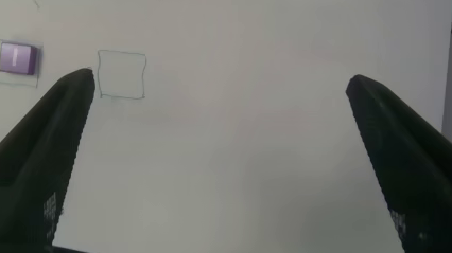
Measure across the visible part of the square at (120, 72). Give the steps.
Real size ~ 4.9 cm
Edge pixels: (119, 98), (122, 51)
Apparent size = sqrt((122 - 119)**2 + (98 - 51)**2) = 47 px
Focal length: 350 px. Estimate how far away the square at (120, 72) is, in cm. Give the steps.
Distance from the camera = focal length * real size / apparent size = 350 * 4.9 / 47 = 36.5 cm
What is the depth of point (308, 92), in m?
0.37
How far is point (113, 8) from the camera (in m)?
0.36
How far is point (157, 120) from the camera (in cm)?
36.4
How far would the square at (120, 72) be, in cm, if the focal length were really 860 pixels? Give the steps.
Distance from the camera = focal length * real size / apparent size = 860 * 4.9 / 47 = 89.7 cm
